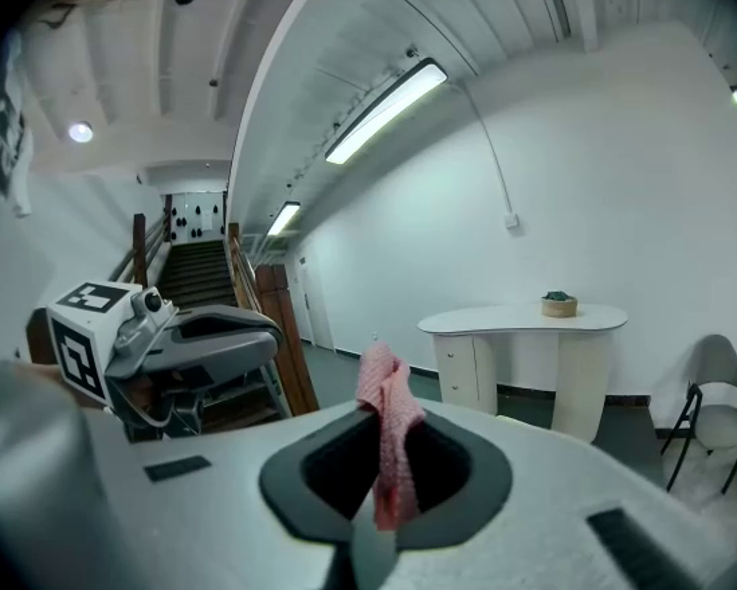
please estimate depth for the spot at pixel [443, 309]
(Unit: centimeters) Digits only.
173.6

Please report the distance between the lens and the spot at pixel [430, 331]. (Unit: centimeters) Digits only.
112.5

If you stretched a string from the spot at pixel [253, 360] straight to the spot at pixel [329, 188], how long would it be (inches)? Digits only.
125.4

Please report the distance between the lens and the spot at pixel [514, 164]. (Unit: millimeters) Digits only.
1049

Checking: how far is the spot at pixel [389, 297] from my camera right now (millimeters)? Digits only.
2241

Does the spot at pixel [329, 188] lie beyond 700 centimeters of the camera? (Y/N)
N

